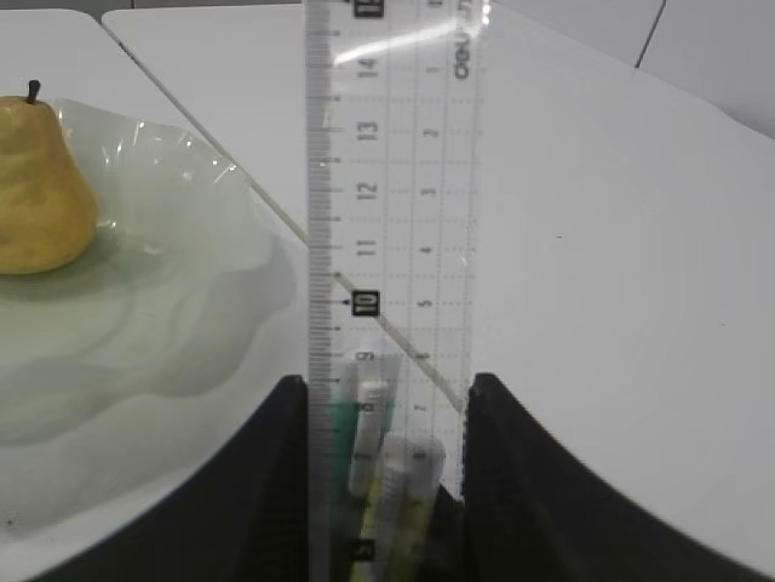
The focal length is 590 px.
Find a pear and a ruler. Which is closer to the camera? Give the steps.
Pear: pixel (46, 199), depth: about 28.4 cm
Ruler: pixel (394, 66), depth: about 9.5 cm
Comparison: 9.5 < 28.4
Closer: ruler
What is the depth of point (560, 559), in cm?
6.2
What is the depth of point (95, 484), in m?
0.232
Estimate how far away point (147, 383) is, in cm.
27.1
